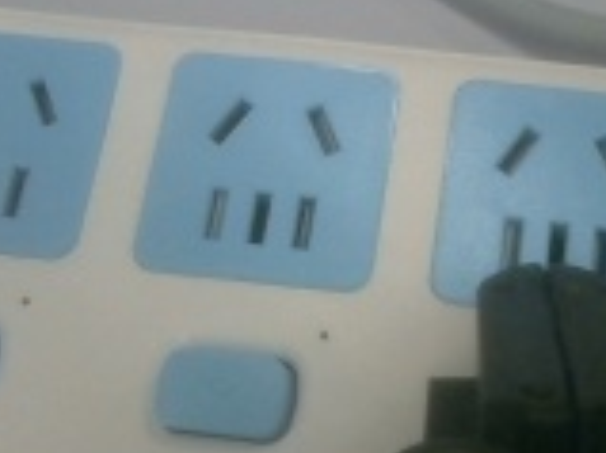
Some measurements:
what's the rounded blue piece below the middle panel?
A button, likely a switch
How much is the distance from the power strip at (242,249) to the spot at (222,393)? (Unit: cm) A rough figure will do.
2 centimetres.
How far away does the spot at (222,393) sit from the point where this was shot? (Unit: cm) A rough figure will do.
11 centimetres.
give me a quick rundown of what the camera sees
A close, slightly blurry view of an off-white power strip with blue socket panels running across it. Below the middle panel is a rounded blue button, and a dark object, probably part of the gripper, covers the lower right. A pale grey surface and part of a light-colored curved thing show along the top.
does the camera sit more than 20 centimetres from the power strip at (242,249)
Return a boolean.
False
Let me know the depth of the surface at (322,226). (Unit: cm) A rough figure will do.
12 centimetres.
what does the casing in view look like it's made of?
Hard plastic
